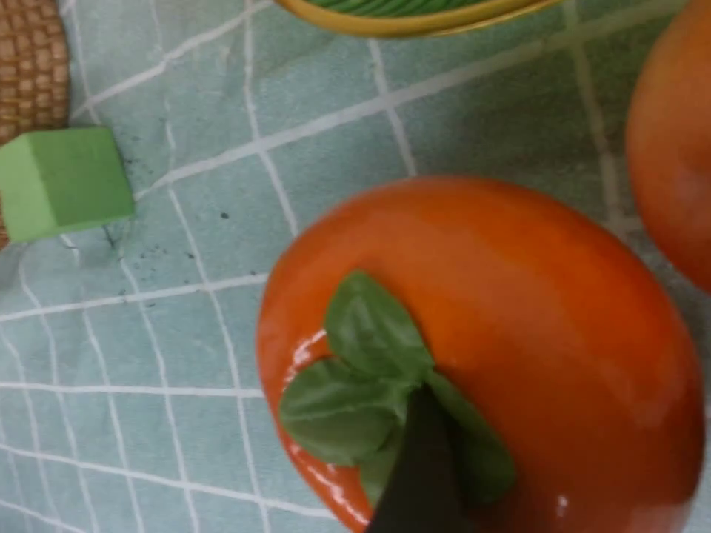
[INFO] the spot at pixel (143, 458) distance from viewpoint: 30.3 cm
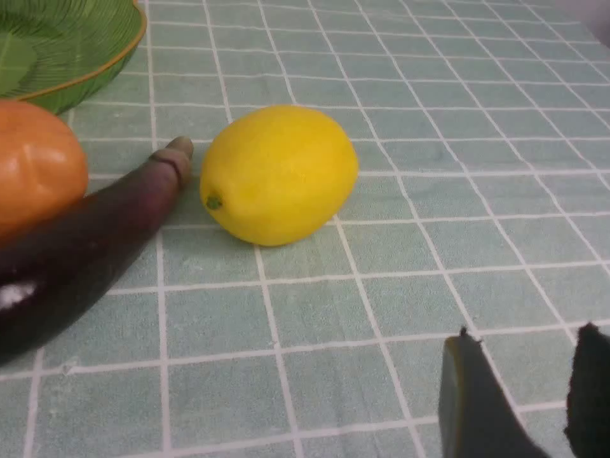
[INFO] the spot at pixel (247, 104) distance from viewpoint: 39.2 cm
